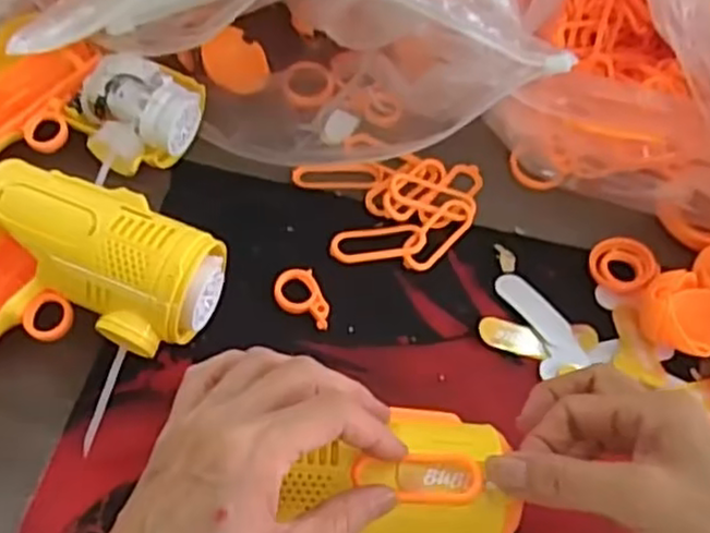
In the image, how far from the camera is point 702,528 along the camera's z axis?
0.256 meters

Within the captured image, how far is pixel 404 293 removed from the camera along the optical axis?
0.419 meters

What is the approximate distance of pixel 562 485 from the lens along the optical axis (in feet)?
0.940

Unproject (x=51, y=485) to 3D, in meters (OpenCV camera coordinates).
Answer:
(-0.144, 0.104, 0.342)

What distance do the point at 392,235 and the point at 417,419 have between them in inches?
5.01

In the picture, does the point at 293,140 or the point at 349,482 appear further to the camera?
the point at 293,140

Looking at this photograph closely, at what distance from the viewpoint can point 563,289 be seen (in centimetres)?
43.1

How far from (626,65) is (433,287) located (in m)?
0.200

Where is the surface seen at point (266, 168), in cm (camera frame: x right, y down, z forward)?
(-5.3, -5.8, 44.2)

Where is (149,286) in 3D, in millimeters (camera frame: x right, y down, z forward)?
(-97, 9, 347)

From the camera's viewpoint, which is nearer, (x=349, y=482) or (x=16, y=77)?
(x=349, y=482)

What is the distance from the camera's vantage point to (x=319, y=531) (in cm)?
27.4

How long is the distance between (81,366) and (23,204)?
0.087m

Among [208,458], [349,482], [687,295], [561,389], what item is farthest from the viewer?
[687,295]

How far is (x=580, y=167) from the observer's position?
45.9cm

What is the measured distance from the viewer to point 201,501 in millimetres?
254

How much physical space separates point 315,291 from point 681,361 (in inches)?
7.98

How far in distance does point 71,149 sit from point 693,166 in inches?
14.32

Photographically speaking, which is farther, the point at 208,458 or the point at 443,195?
the point at 443,195

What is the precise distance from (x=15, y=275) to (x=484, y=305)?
0.253m

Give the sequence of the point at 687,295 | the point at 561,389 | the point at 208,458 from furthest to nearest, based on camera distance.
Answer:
the point at 687,295, the point at 561,389, the point at 208,458

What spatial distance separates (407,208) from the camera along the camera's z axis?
44.1 cm

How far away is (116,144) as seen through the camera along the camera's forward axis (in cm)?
41.1
